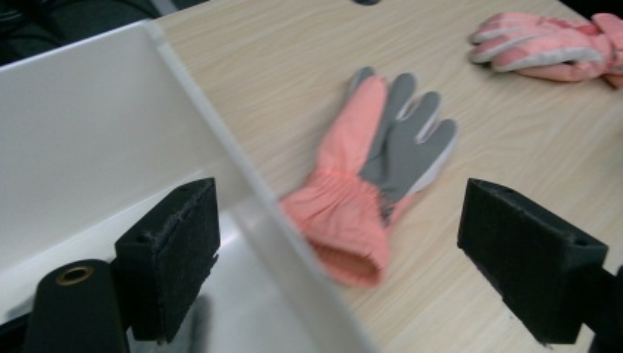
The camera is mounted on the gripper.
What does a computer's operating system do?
It manages the computer's hardware and lets other programs run on it.
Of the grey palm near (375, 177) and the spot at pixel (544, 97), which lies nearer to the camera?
The grey palm near (375, 177).
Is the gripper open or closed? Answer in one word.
Open
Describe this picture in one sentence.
A robot gripper's dark jaws are held over a light wooden table with two pink and grey gloves on it, beside a white plastic tub.
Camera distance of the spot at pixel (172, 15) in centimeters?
37.7 cm.
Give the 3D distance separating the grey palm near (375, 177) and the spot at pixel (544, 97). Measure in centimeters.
26.3 cm.
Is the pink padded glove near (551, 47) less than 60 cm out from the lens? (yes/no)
Yes.
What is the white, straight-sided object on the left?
A plastic tub
